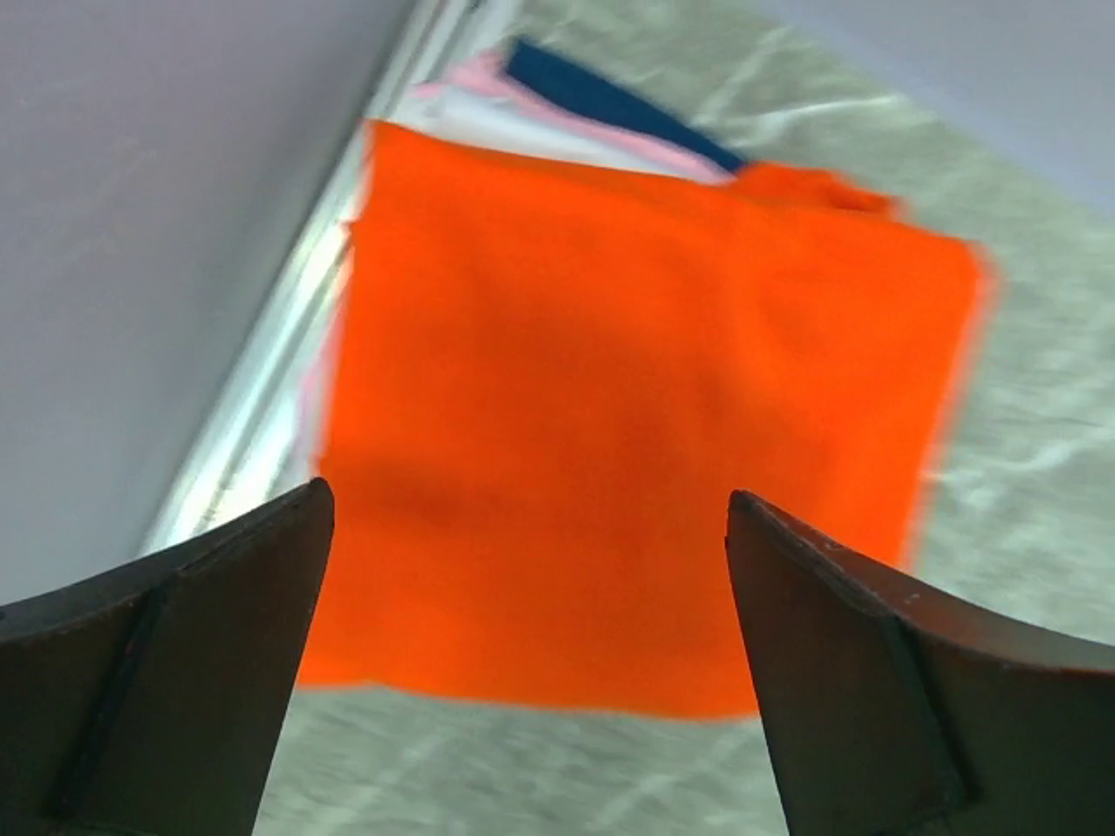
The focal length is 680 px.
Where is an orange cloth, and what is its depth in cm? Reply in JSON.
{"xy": [586, 352], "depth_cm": 23.4}
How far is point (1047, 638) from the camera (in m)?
0.07
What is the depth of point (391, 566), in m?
0.23
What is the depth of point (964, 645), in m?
0.07
